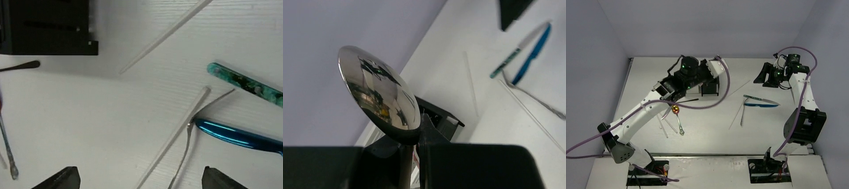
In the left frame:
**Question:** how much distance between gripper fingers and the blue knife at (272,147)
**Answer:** About 19.2 cm.

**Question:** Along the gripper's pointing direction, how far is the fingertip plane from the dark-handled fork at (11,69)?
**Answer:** About 33.4 cm.

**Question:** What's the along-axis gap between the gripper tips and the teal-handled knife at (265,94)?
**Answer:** About 13.0 cm.

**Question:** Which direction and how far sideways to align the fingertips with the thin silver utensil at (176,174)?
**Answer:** 4.6 cm to the right.

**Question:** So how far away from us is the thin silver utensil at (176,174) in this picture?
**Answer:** About 35.4 cm.

